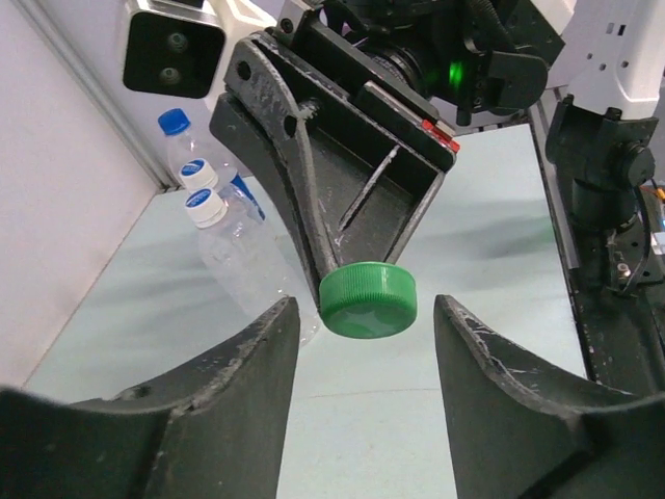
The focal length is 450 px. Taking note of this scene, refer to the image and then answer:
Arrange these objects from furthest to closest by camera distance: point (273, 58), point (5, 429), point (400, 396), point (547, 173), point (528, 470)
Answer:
1. point (547, 173)
2. point (400, 396)
3. point (273, 58)
4. point (528, 470)
5. point (5, 429)

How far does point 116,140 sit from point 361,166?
82.3 centimetres

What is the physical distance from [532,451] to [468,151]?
2.147 ft

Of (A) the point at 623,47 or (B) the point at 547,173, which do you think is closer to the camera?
(A) the point at 623,47

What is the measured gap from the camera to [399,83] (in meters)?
0.192

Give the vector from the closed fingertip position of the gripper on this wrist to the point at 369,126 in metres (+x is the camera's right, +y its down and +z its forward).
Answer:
(0.006, -0.069, 0.035)

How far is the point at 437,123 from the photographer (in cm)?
18.6

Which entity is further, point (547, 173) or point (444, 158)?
point (547, 173)

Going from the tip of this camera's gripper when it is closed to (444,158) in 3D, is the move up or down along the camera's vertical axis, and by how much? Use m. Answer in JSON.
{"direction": "up", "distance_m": 0.056}

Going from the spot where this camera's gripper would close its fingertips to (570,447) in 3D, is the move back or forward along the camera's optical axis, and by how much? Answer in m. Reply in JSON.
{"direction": "back", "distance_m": 0.100}

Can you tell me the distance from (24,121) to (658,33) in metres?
0.823

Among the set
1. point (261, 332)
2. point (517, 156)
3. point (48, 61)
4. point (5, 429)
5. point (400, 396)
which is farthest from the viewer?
point (48, 61)

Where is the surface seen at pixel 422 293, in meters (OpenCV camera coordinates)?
(0.104, 0.051, 0.506)

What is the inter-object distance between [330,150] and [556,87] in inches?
23.45

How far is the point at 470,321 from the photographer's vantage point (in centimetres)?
11.4

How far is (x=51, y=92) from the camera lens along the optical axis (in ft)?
2.522

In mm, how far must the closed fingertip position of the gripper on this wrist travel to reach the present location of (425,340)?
332

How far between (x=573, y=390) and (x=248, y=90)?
165mm

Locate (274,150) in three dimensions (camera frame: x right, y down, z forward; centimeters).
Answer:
(-2.4, -4.1, 18.8)

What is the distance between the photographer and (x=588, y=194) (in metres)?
0.429

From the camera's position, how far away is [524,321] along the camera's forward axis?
0.434m

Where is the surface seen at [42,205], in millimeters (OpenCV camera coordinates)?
(-447, -68, 725)

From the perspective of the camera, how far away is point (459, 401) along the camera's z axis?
4.05 inches

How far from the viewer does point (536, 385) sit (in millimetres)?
74

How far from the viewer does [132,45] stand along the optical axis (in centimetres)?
20.2

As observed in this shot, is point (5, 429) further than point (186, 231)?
No

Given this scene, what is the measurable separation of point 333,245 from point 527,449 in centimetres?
10.3
